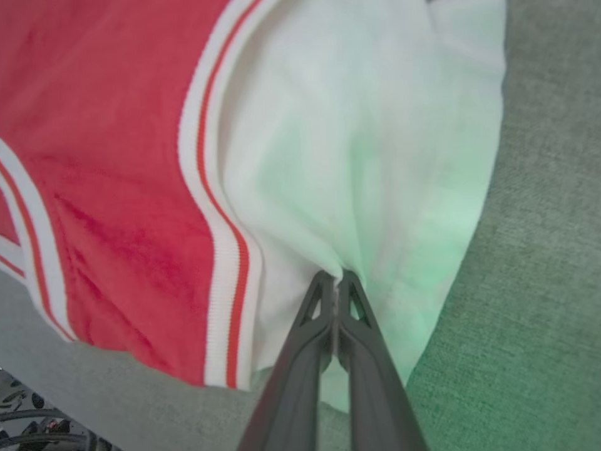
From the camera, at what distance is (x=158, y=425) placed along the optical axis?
0.128 m

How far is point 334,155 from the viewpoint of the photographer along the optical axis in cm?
8.8

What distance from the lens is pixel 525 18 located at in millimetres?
80

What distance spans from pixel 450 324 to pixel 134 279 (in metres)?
0.103

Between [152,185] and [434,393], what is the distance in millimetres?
112

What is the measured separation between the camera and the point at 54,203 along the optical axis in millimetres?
123

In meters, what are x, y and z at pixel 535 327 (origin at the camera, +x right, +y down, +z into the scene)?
(0.066, 0.029, 0.080)

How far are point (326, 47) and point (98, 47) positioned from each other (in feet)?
0.281

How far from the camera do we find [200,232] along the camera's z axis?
104mm

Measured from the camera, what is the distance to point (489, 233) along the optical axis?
0.271 ft

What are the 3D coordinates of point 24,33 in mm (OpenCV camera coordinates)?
(-112, -78, 129)

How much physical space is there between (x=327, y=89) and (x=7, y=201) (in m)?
0.135

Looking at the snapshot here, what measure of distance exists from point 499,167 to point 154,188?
0.109m

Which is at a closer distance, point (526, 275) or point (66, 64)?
point (526, 275)

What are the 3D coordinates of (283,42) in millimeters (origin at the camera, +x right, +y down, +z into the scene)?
(-5, -54, 90)

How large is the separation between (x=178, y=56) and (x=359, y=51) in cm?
5.9

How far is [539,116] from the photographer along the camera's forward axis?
0.079m

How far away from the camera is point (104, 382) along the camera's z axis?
5.34 inches

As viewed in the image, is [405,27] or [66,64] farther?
[66,64]

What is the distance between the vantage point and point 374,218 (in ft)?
0.288
